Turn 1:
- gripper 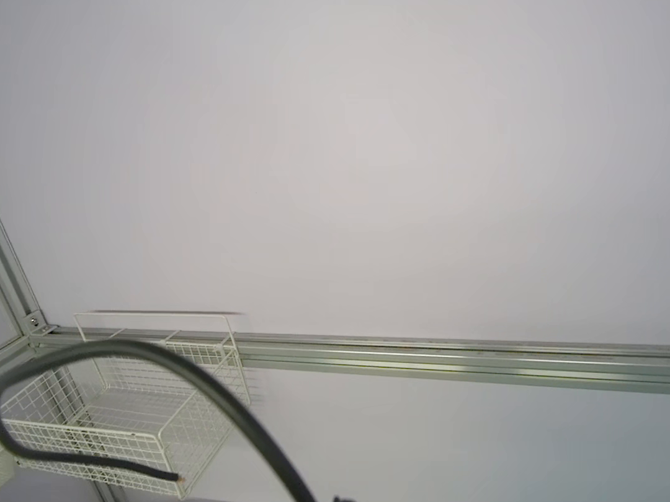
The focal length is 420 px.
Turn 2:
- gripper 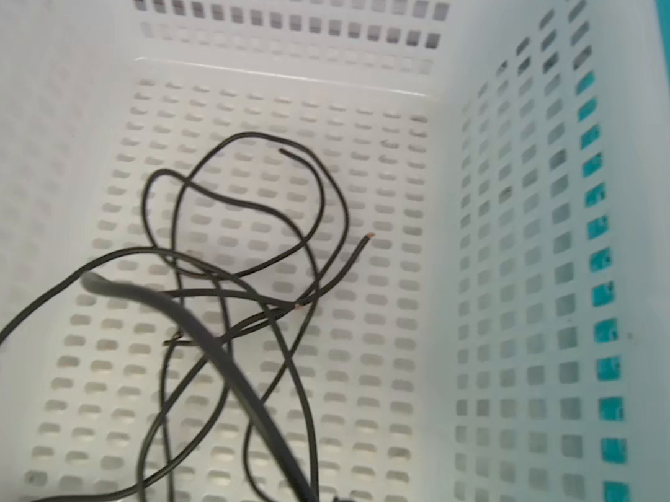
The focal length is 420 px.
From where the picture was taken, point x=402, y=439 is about 7.4 inches away.
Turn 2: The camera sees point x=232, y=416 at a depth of 7.3 inches.
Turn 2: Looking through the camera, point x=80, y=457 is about 6.9 inches away.
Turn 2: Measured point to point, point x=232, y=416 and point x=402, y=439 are 3.1 inches apart.
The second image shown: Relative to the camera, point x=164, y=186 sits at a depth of 8.8 inches.
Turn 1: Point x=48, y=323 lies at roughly 25.6 inches from the camera.
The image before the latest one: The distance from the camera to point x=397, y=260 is 17.1 inches.
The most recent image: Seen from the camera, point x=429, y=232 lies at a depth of 8.8 inches.
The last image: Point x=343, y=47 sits 9.4 inches from the camera.
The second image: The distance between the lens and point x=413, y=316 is 8.2 inches.
